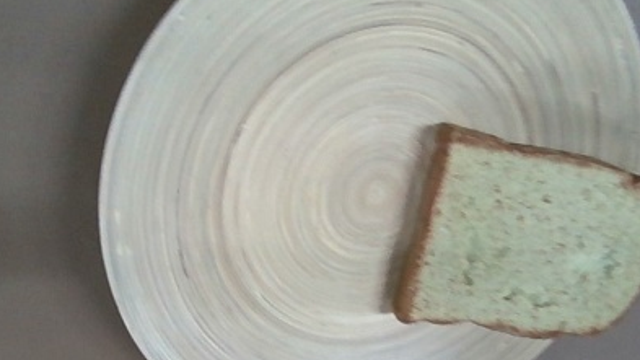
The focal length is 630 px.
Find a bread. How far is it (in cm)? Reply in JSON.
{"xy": [536, 243], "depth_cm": 36.1}
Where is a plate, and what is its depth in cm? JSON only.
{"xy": [388, 12], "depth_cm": 30.3}
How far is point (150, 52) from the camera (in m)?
0.256
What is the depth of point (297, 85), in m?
0.310
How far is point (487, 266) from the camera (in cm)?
36.5
